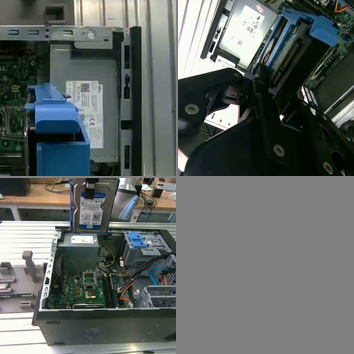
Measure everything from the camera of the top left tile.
1. What's the z-distance of the point at <14, 20> from the camera? No need to be exact. Tell me briefly.
That's 47 cm.
2. Pick the nearer of the point at <2, 142> and the blue bracket seen at <57, 163>. Tell me briefly.
I'd say the blue bracket seen at <57, 163>.
3. I'd like the distance from the camera to the point at <163, 50>. No need to be exact. Tell me briefly.
That's 53 cm.
4. What is the Euclidean distance between the blue bracket seen at <57, 163> and the point at <160, 81>? No need to be exact. Tell me briefly.
My estimate is 44 cm.
5. distance camera the point at <112, 0>
No need to be exact. Tell me briefly.
The point at <112, 0> sits about 51 cm away.
